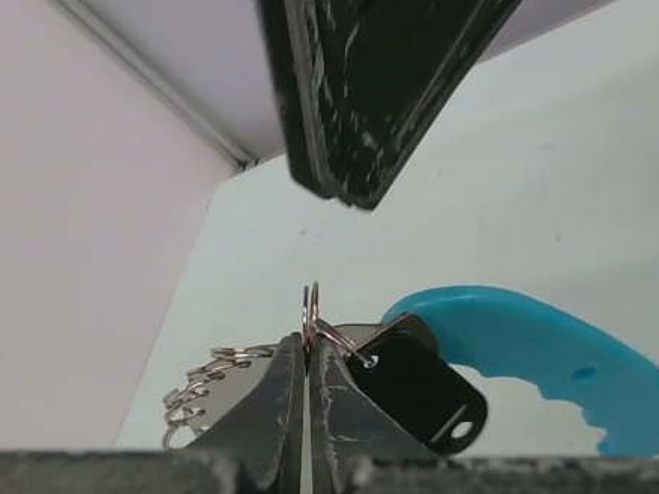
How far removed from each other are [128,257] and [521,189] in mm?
508

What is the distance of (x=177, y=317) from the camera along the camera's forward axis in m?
0.766

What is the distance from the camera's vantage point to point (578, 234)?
0.455m

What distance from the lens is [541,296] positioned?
0.443 m

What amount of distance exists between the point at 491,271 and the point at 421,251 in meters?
0.084

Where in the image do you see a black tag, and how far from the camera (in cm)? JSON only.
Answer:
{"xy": [425, 394], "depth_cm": 14.7}

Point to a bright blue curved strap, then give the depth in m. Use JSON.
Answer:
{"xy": [550, 365], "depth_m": 0.157}

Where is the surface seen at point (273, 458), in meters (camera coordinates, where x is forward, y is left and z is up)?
(0.075, 0.007, -0.028)

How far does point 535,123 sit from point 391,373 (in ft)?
1.552

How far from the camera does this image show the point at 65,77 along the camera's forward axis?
0.769m

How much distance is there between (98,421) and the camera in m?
0.684

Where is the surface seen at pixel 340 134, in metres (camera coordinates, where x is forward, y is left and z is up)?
(0.114, -0.002, 0.021)

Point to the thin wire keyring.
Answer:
[309,305]

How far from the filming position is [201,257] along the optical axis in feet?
2.694

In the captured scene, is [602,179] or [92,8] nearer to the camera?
[602,179]

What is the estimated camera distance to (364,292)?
571 mm

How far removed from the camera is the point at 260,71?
84.0 cm

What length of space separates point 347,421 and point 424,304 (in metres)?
0.058

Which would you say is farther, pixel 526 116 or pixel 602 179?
pixel 526 116

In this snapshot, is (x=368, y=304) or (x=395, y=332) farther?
(x=368, y=304)
